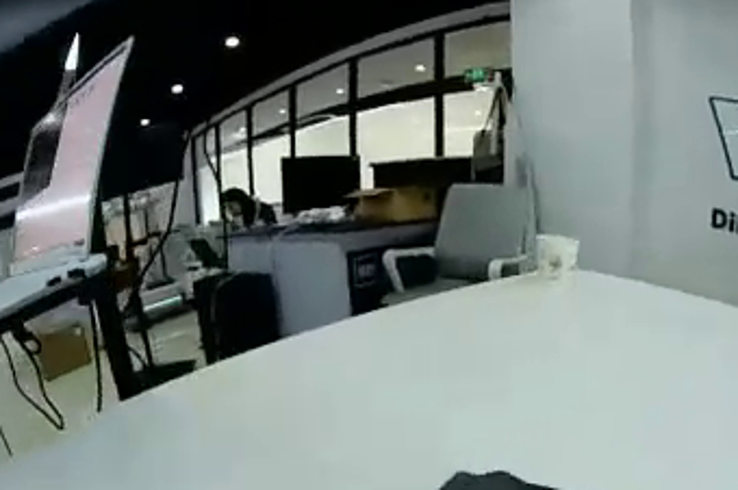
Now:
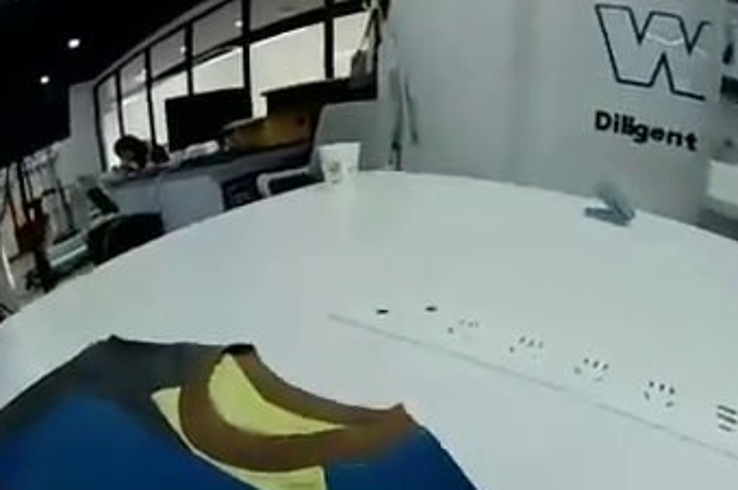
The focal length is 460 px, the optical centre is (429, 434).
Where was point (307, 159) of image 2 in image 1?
[432, 239]
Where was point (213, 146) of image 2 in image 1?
[338, 213]
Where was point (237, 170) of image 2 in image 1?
[364, 241]
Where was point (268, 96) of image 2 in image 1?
[375, 168]
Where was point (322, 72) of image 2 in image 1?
[432, 149]
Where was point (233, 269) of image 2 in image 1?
[562, 385]
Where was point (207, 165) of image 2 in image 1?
[331, 232]
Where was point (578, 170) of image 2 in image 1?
[697, 269]
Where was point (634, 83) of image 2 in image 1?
out of view
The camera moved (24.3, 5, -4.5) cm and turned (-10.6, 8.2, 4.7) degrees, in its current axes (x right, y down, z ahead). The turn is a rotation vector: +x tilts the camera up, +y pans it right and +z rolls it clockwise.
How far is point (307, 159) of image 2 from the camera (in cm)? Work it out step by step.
In image 1: (432, 239)
Lens distortion: too large to triangulate
Estimated depth ≈ 192.0 cm
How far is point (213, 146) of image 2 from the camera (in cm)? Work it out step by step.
In image 1: (338, 213)
Lens distortion: too large to triangulate
Estimated depth ≈ 169.4 cm
